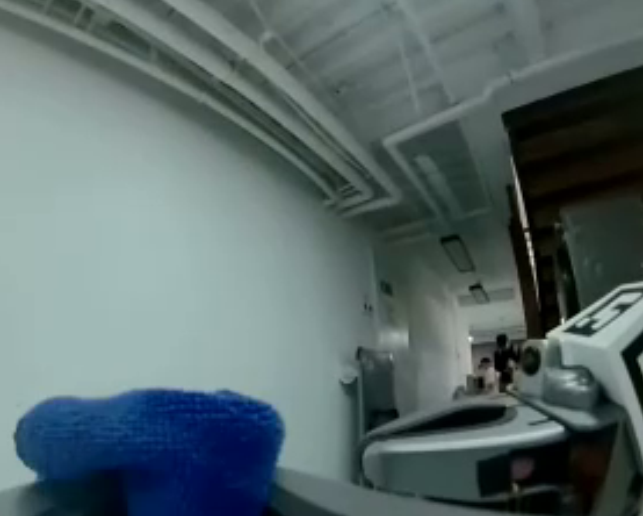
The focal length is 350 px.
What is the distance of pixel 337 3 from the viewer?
5.477 feet

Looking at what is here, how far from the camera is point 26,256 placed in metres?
0.857

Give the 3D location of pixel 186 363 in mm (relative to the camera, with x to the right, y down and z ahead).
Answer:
(-531, 441, 1330)

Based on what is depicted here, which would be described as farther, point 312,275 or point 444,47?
point 312,275

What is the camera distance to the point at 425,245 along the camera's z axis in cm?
413.6

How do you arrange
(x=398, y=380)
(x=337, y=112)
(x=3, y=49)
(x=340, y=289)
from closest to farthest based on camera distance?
(x=3, y=49)
(x=337, y=112)
(x=340, y=289)
(x=398, y=380)

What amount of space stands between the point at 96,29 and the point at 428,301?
172.35 inches

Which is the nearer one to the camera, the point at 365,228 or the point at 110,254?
the point at 110,254

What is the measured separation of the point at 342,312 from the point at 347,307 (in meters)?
0.098

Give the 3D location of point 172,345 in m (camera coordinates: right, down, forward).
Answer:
(-0.578, 0.355, 1.295)

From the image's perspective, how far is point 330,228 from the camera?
2.818 metres

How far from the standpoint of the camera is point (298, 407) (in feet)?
6.349

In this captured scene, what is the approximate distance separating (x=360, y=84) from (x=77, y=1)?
161.8 cm

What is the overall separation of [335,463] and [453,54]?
8.148ft

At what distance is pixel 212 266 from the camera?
1.611 meters

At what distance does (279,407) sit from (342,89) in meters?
1.891

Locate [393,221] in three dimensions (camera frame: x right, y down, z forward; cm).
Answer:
(71.0, -35.2, 369.4)

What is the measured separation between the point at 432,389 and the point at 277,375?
3049 millimetres

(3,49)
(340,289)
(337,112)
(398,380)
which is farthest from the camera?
(398,380)

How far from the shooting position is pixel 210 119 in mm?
1906

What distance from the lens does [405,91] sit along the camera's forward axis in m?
2.235

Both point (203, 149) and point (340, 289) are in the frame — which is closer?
point (203, 149)

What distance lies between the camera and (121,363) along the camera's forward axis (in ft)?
3.512
